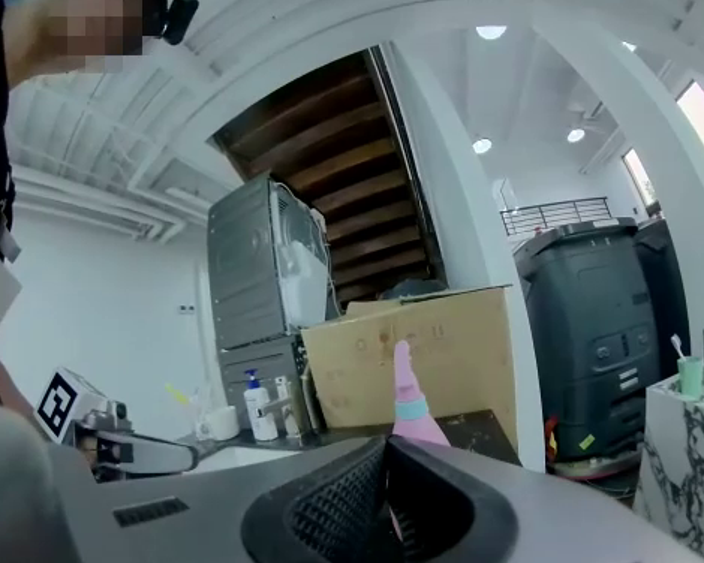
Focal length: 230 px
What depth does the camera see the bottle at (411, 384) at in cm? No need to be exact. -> 18 cm.
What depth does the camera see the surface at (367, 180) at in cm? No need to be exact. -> 188 cm.
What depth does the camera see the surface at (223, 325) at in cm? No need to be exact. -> 109 cm.
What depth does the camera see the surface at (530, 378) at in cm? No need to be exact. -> 51 cm.
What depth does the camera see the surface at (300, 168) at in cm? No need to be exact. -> 185 cm.
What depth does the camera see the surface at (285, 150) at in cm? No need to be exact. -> 170 cm.
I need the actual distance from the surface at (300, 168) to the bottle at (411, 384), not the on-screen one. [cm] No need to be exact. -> 203 cm.
